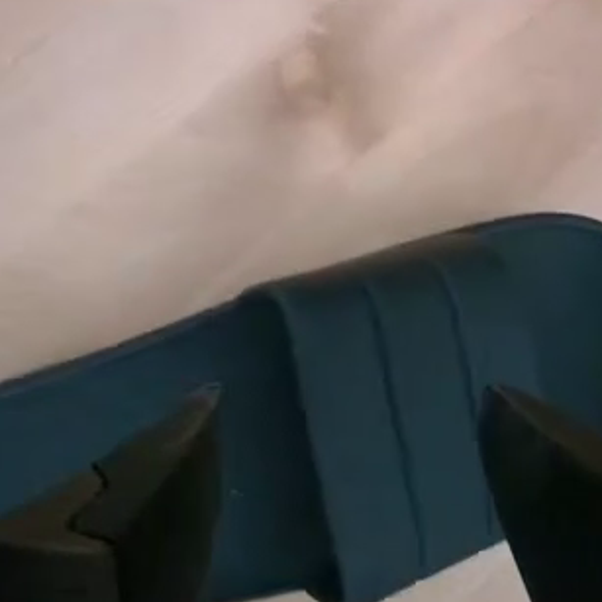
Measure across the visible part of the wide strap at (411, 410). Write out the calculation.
Real span ≈ 8.3 cm
Edges: (378, 253), (445, 565)
Span in pixels = √((445 - 378)² + (565 - 253)²) = 319 px
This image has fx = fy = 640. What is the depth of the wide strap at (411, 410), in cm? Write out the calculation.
Distance from the camera = focal length · real span / span in pixels = 640 · 8.3 / 319 = 16.7 cm
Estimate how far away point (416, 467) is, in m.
0.158
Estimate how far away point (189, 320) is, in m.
0.198
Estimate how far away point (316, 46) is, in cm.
21.1
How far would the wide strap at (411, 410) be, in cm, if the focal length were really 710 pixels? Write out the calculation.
Distance from the camera = focal length · real span / span in pixels = 710 · 8.3 / 319 = 18.5 cm
